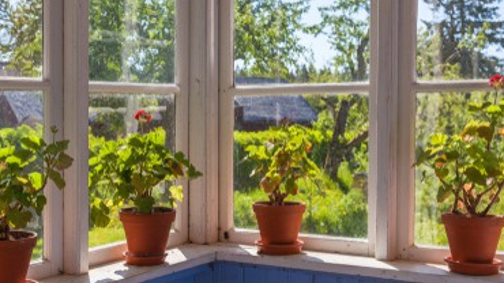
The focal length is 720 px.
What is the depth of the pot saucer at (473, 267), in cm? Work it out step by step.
Edges: (446, 262), (502, 265)
True size ≈ 17.2 cm
Size in pixels = √((502 - 446)² + (265 - 262)²) = 56 px
Distance = focal length × true size / size in pixels = 720 × 17.2 / 56 = 221.1 cm
